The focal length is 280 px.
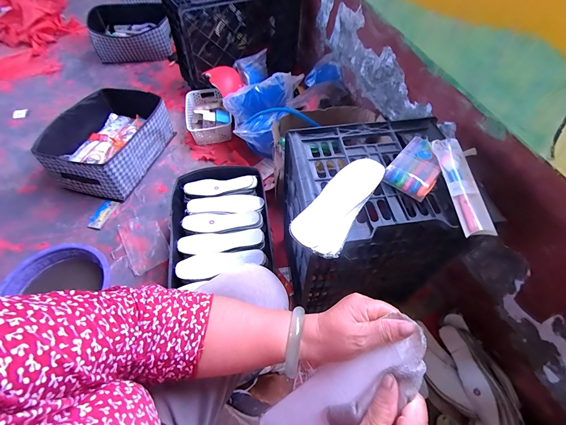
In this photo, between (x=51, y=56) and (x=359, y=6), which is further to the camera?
(x=51, y=56)

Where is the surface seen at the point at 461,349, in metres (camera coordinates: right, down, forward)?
(0.461, 0.354, 0.720)

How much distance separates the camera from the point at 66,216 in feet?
3.52

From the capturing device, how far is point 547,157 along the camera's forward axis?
49.4 centimetres

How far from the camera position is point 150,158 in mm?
1158

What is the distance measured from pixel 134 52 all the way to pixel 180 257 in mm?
1518

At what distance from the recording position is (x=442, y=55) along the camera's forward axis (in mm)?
660

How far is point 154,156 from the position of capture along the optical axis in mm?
1176

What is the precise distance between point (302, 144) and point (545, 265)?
1.746 ft

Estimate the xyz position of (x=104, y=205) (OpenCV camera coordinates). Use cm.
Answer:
(-68.6, -2.6, 106.8)

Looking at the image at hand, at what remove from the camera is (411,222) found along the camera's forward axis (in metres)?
0.46

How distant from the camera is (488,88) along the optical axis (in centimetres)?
56.9

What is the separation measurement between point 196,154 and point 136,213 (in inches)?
14.77

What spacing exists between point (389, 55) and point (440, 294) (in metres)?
0.74

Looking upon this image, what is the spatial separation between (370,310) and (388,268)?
35.3 cm

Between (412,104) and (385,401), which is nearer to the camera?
(385,401)

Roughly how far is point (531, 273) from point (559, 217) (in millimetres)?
137

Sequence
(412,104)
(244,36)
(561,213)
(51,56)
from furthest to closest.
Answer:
(51,56) > (244,36) > (412,104) > (561,213)

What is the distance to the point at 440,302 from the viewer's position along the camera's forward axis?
81.5 centimetres

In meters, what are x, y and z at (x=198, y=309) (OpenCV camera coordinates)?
(-0.098, 0.113, 0.325)

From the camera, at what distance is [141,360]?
0.30 meters

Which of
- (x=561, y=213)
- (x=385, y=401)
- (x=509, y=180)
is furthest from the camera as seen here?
(x=509, y=180)

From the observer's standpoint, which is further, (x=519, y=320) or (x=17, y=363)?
(x=519, y=320)
